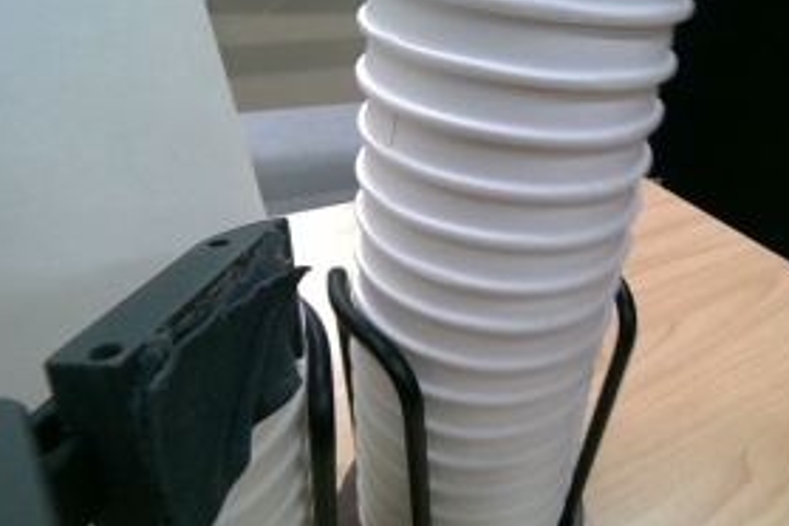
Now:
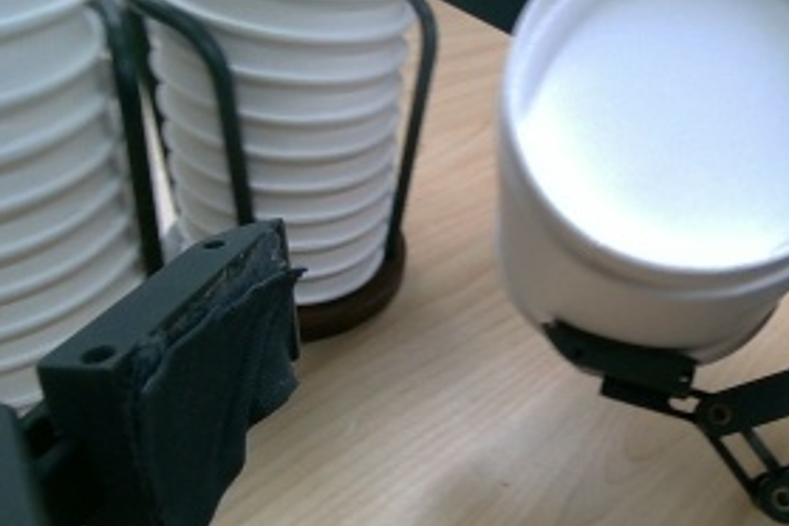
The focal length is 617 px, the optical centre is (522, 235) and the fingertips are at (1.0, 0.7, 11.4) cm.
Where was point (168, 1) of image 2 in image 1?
[367, 319]
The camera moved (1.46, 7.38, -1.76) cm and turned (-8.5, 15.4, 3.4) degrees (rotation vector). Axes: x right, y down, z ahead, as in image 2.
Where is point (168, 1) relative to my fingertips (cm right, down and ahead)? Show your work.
In image 1: (367, 319)
Lens distortion: small
Without the rotation = (367, 319) rotated by (8.5, -15.4, -3.4) degrees = (179, 246)
Disparity in y = 246 - 1 = 245 px
Pixels from centre = 246 - 235 = 11 px
Depth = (focal length · move down - pixels from centre · move ahead) / disparity = (617 · 7.38 - 11 · (-1.76)) / 245 = (4553.46 - (-19.36)) / 245 = 4572.82 / 245 = 18.7 cm
Right of the camera ≈ -10.9 cm
Down from the camera ≈ -7.2 cm
Offset = (right, down, depth) - fingertips = (-10.9, -7.2, 18.7) - (1.0, 0.7, 11.4) = (-11.9, -7.9, 7.3) cm
Between the fingers? no
